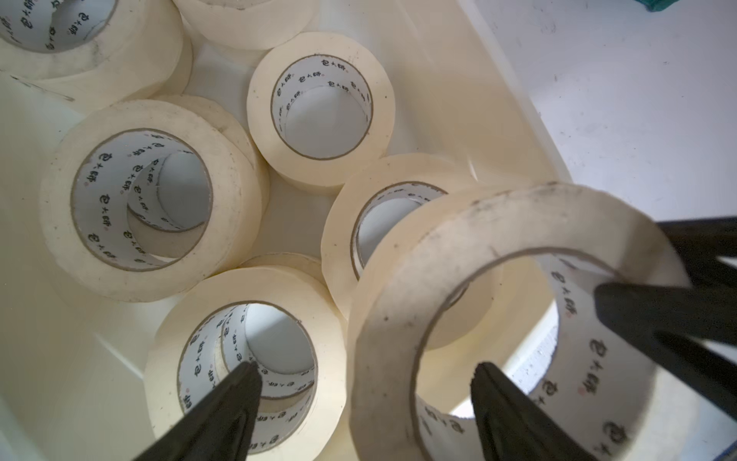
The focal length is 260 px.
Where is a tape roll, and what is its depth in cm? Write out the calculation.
Pixel: (321, 68)
Edge pixels: (263, 154), (379, 62)
Size in pixels = sqrt((379 - 263)**2 + (154 - 62)**2) = 148 px
Physical size ~ 11.4 cm
Distance from the camera = focal length * physical size / size in pixels = 260 * 11.4 / 148 = 20.0 cm
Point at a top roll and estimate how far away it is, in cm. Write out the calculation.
Pixel: (121, 141)
Edge pixels: (104, 109), (188, 288)
Size in pixels = sqrt((188 - 104)**2 + (288 - 109)**2) = 198 px
Physical size ~ 11.1 cm
Distance from the camera = focal length * physical size / size in pixels = 260 * 11.1 / 198 = 14.6 cm
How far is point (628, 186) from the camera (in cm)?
25.1
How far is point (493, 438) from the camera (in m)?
0.08
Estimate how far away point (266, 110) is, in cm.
19.6
